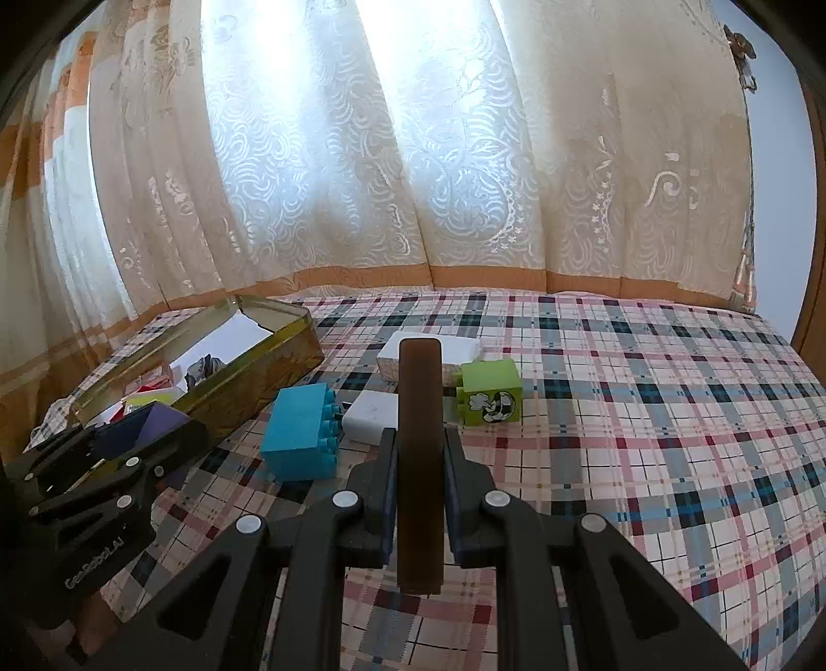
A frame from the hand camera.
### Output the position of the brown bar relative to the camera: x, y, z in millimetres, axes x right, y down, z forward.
(1, 59, 93)

